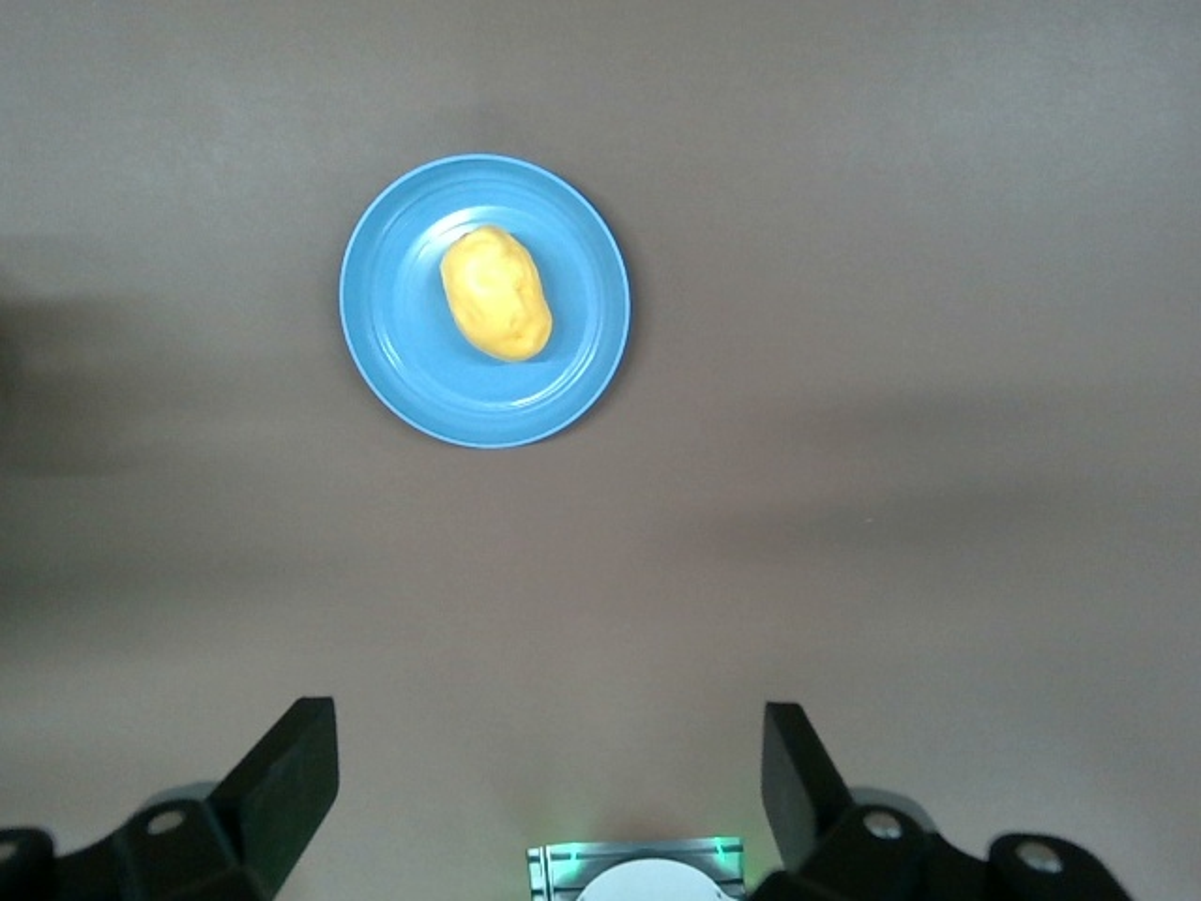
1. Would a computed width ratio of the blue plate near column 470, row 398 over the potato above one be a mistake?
no
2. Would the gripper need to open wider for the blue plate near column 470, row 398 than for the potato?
yes
